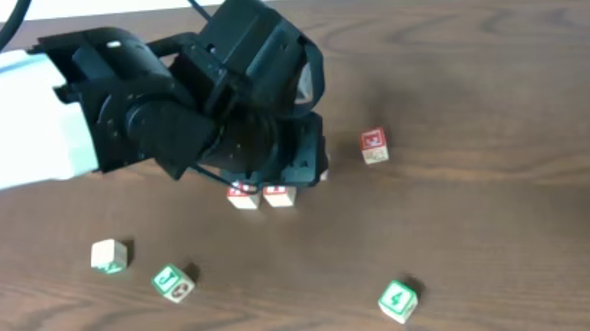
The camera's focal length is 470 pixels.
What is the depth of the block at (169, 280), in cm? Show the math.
Physical size ≈ 4.0 cm
Edges: (160, 271), (185, 295)
Apparent size = √((185 - 160)² + (295 - 271)²) = 35 px
Depth = focal length × physical size / apparent size = 470 × 4.0 / 35 = 53.7 cm
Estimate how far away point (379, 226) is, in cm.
55.7
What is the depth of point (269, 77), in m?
0.33
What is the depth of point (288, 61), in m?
0.33
